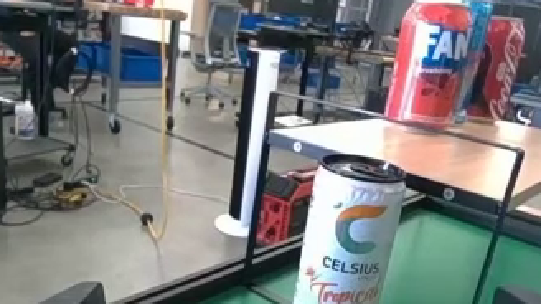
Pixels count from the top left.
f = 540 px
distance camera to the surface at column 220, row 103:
4.89 m.
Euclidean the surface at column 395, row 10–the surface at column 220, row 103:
1.66 m.
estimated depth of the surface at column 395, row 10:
4.33 m.
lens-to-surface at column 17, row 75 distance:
3.32 m.
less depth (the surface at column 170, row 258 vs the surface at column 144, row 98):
The surface at column 170, row 258.
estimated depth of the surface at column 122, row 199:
2.80 m.
